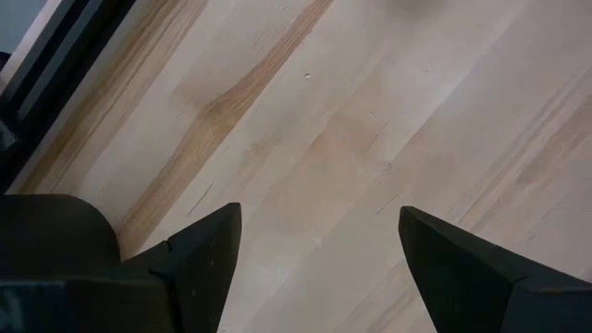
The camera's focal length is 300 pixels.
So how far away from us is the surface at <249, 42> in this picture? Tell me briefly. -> I'd estimate 7.1 inches.
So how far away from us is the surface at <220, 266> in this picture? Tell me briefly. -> I'd estimate 3.4 inches.
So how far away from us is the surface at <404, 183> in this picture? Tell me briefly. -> I'd estimate 7.2 inches.
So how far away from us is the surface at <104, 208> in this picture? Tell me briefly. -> I'd estimate 7.7 inches.
